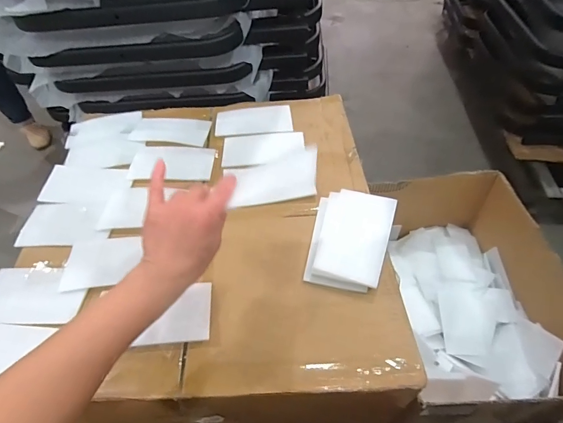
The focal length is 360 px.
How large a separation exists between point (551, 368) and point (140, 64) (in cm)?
112.0

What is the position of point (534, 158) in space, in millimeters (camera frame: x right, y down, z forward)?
(794, -167, 1184)

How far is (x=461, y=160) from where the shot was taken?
146.2cm

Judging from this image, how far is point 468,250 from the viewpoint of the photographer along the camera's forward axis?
3.321 feet

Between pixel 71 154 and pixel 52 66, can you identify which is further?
pixel 52 66

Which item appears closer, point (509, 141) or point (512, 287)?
point (512, 287)

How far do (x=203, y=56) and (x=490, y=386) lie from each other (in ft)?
3.04

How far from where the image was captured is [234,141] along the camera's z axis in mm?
660

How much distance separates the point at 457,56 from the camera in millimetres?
1864

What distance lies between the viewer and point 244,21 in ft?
2.73

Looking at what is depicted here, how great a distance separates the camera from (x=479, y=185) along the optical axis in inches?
38.09

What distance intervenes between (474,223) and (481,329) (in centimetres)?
33.4

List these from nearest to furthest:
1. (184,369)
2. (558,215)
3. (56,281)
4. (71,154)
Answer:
(184,369)
(56,281)
(71,154)
(558,215)

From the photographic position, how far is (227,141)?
0.66 metres

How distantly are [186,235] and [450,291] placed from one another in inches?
31.23

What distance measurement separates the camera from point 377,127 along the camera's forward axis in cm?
158.6

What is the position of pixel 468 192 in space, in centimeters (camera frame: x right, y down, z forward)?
(49.3, -5.2, 98.9)

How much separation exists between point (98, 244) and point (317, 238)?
1.036ft

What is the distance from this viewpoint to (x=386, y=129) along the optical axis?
1.57m

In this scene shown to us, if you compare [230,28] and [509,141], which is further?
[509,141]

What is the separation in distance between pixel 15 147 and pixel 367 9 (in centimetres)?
219.4

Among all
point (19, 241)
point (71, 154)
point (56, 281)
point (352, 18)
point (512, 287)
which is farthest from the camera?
point (352, 18)

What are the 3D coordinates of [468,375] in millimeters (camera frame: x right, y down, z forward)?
(344, 304, 694)
